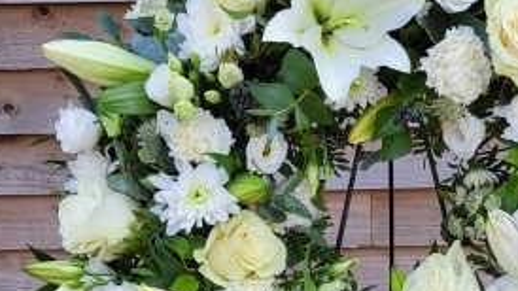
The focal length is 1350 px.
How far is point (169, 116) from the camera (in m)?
1.168
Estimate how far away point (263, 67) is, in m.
1.200
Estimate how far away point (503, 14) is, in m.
1.121
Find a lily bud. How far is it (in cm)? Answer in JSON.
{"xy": [99, 61], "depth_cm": 118.4}
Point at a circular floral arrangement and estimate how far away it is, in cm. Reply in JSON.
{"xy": [509, 174], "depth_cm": 124.6}
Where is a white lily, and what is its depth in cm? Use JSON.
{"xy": [345, 14], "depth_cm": 114.7}
